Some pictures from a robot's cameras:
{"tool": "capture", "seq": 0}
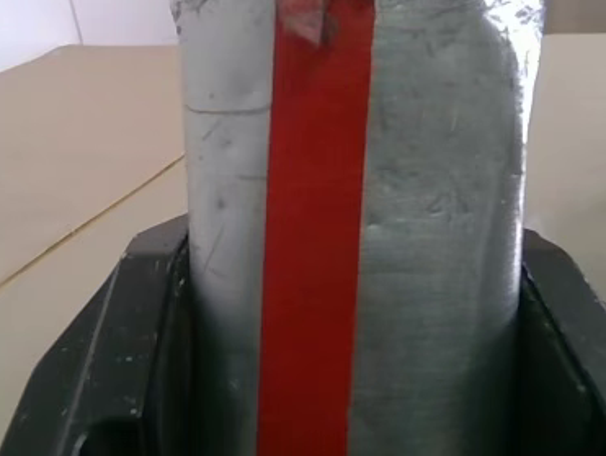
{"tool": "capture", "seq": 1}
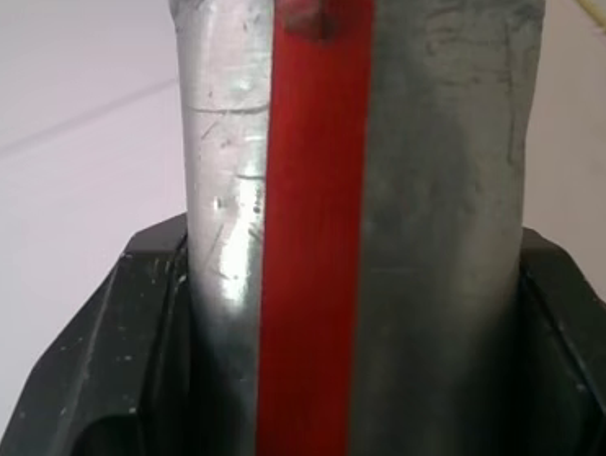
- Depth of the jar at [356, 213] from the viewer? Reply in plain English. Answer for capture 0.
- Depth: 62mm.
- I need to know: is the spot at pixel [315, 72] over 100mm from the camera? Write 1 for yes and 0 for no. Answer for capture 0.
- 0
